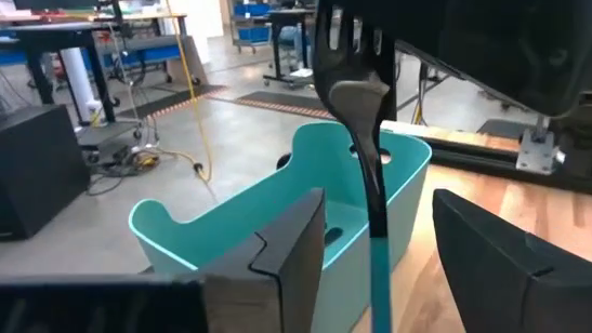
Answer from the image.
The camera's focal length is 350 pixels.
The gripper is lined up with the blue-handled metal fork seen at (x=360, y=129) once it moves 0.6cm to the left and 2.0cm up.
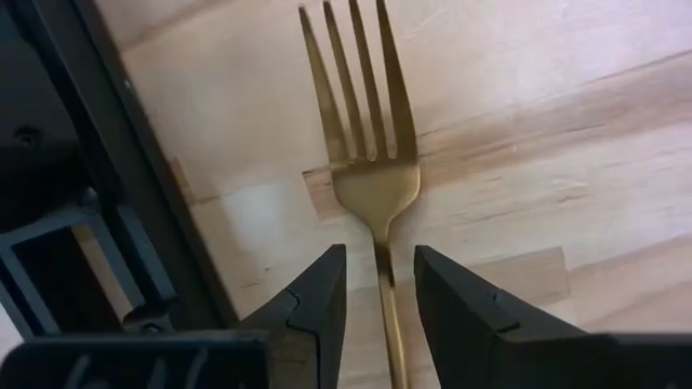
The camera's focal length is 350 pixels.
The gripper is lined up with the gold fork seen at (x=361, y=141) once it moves 0.6cm to the left and 3.5cm up.
